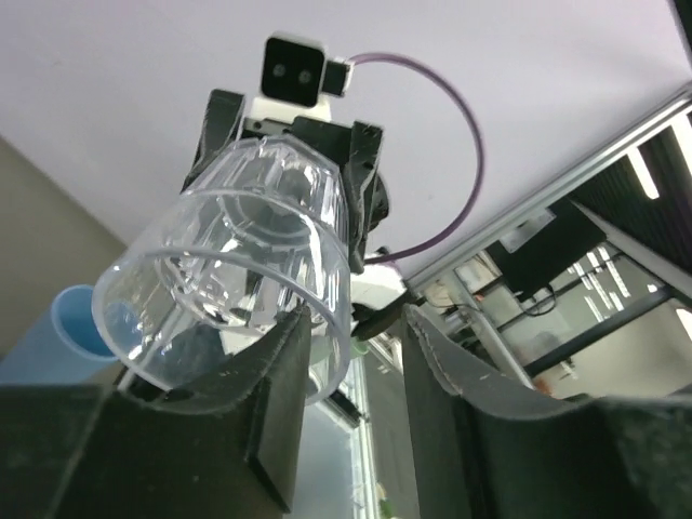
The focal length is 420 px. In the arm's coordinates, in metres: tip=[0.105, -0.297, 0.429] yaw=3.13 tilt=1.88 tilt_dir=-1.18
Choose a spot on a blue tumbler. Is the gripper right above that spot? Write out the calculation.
Blue tumbler: pixel (63, 350)
Going straight down, the gripper lands at: (330, 332)
Error right in the picture ≈ -0.064 m
Error up in the picture ≈ 0.198 m (measured parallel to the ground, though from here the point appears below the landing spot)
Picture right, in the arm's axes = (cos(yaw), sin(yaw)) = (cos(3.13), sin(3.13)) = (-1.000, 0.012)
Picture up, in the arm's axes = (-sin(yaw), cos(yaw)) = (-0.012, -1.000)
Move = error right × picture right + error up × picture up = -0.064 × (-1.000, 0.012) + 0.198 × (-0.012, -1.000) = (0.062, -0.199) m
New position = tip + move = (0.105, -0.297) + (0.062, -0.199) = (0.167, -0.496) m
Distance to move = √(0.062² + (-0.199)²) = 0.208 m
Lined up (within 0.02 m)? 0.208 ≥ 0.02, so no
